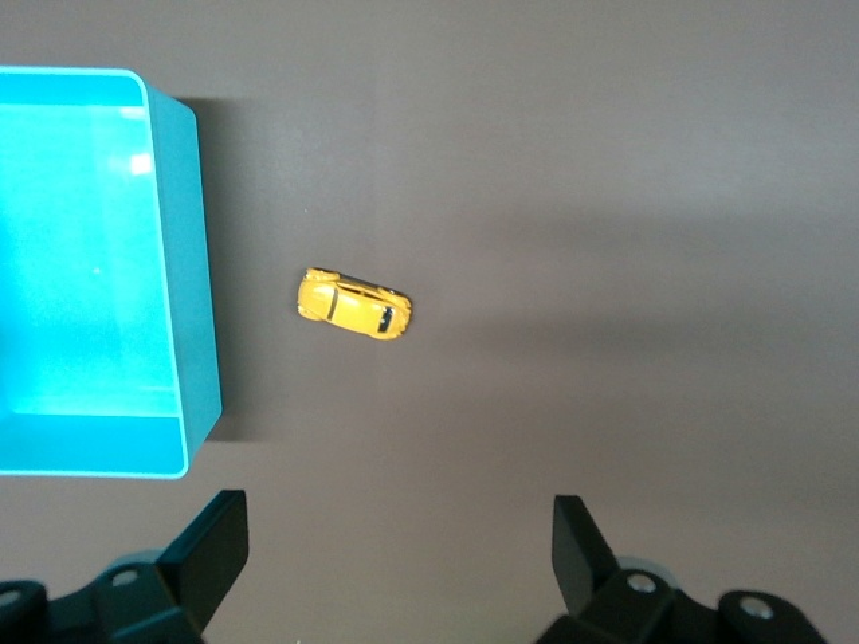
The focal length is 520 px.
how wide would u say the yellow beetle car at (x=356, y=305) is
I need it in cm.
4.6 cm

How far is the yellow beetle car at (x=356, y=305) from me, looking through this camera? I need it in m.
0.471 m

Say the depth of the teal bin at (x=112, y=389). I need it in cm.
52.6 cm

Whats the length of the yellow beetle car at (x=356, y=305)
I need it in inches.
4.1 in

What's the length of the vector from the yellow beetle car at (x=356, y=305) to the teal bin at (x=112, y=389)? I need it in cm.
27.7 cm

